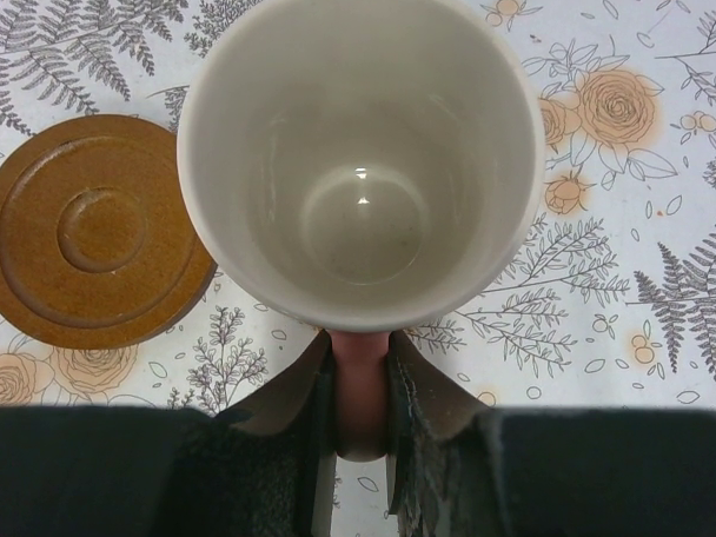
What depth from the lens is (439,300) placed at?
98 mm

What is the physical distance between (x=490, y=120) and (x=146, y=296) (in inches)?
6.40

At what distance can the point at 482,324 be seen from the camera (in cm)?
21.2

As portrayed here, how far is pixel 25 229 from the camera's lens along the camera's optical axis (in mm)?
208

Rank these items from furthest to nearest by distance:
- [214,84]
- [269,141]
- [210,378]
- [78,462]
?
[210,378], [269,141], [214,84], [78,462]

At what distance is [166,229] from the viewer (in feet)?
0.685

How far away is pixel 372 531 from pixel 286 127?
0.169 metres

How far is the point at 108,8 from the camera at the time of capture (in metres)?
0.239

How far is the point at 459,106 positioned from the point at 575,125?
0.142 metres

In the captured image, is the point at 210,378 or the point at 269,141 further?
the point at 210,378

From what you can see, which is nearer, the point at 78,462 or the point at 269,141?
the point at 78,462

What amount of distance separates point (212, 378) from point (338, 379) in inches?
4.34

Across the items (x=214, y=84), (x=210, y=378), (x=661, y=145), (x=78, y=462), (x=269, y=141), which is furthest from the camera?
(x=661, y=145)

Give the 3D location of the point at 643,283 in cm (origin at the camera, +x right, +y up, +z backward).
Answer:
(13.7, -0.7, -21.7)

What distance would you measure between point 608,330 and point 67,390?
0.815 feet

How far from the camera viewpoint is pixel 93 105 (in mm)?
229

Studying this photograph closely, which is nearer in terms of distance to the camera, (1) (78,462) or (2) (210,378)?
(1) (78,462)

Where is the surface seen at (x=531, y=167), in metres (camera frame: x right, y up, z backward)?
(0.037, 0.022, -0.099)

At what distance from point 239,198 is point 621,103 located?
21.2 cm

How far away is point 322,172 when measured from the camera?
0.152 m

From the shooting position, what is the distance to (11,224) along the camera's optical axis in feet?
0.683

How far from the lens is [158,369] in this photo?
0.680ft

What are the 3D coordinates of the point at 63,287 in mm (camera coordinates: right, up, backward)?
(-131, -9, -205)
